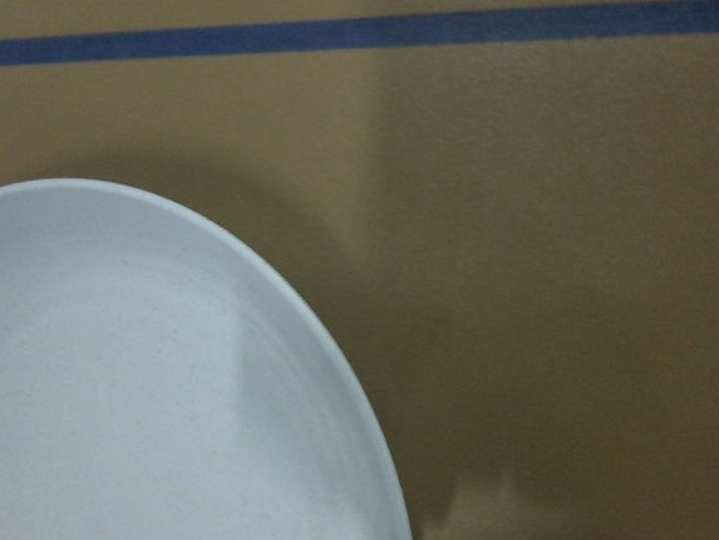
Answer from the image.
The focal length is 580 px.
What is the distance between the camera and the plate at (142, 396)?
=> 19.4 centimeters
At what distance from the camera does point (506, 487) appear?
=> 17.8 centimeters
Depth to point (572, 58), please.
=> 17.7 centimeters
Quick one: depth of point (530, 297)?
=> 17.9 centimeters
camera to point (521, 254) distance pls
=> 17.9 centimeters
